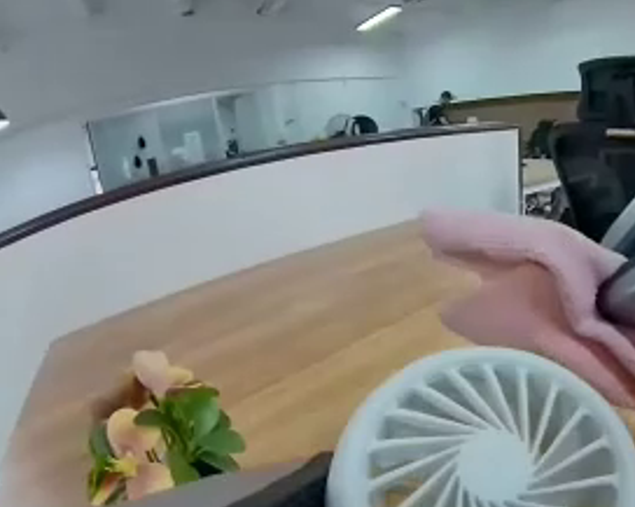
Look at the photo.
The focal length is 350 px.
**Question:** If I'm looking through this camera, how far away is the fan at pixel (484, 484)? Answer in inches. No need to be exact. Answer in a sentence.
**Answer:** The fan at pixel (484, 484) sits 3 inches from the camera.

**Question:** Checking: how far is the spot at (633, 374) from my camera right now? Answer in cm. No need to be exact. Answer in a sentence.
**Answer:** The range from the camera to the spot at (633, 374) is 9 centimeters.

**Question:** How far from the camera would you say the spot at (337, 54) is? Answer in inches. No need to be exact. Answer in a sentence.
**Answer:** Along the camera's viewing axis, the spot at (337, 54) is 245 inches out.

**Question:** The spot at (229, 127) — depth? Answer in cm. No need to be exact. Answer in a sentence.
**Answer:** Relative to the camera, the spot at (229, 127) sits at a depth of 610 centimeters.

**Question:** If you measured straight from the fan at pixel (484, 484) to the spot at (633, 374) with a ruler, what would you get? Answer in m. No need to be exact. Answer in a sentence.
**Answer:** The vector from the fan at pixel (484, 484) to the spot at (633, 374) has a length of 0.09 meters.

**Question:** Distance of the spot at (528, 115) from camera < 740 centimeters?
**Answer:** yep

